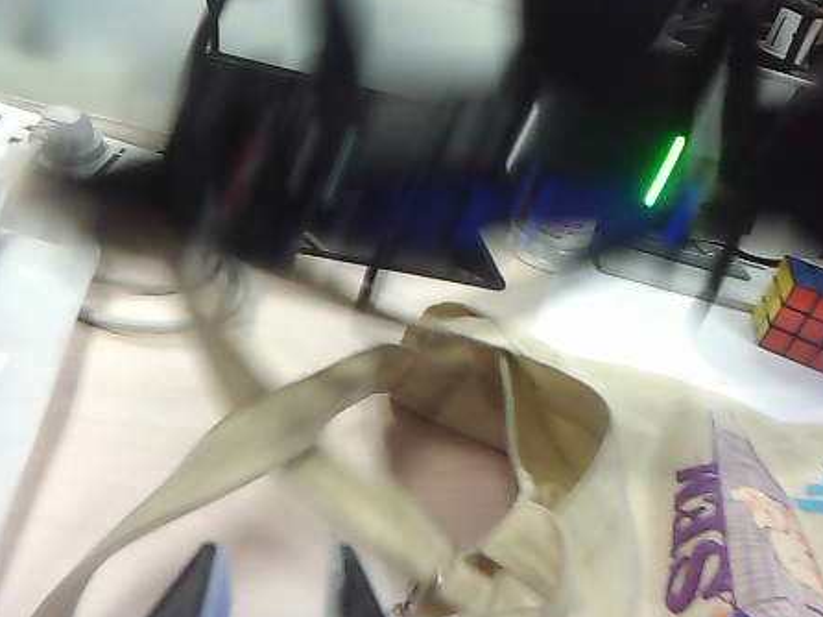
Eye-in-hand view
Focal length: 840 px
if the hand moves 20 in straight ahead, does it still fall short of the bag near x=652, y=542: no
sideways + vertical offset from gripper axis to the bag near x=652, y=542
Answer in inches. 6 in right; 10 in down
